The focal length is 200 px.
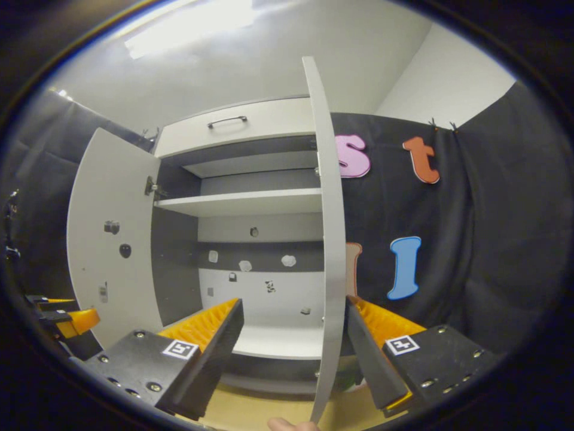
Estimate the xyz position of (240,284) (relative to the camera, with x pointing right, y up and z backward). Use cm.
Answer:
(-17.7, -29.8, -67.5)

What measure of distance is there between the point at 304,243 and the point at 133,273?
552mm

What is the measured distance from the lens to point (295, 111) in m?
0.437

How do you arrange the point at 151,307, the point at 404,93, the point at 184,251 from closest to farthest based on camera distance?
the point at 151,307
the point at 184,251
the point at 404,93

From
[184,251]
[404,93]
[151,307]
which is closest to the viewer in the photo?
[151,307]

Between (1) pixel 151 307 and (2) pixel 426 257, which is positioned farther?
(2) pixel 426 257

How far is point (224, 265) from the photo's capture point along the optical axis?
0.695 meters

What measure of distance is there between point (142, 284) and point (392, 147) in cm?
107.9

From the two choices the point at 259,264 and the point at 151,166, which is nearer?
the point at 151,166

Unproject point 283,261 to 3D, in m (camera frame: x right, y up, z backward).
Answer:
(-0.014, -0.188, -0.667)

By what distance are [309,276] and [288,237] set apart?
0.177m

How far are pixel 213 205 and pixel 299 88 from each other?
65.81 inches

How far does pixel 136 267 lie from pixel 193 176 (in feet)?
1.437

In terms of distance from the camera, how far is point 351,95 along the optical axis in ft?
5.107

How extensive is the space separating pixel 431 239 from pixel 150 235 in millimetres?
1016

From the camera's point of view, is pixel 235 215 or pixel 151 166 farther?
pixel 235 215

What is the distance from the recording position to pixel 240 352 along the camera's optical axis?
40.0 centimetres

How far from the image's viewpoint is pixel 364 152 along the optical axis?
28.70 inches

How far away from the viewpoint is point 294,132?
16.43 inches

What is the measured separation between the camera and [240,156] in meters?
0.523

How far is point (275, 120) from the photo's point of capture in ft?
1.424

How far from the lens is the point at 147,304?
38.2 cm

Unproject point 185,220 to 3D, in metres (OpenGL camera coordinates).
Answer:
(-0.370, -0.019, -0.634)
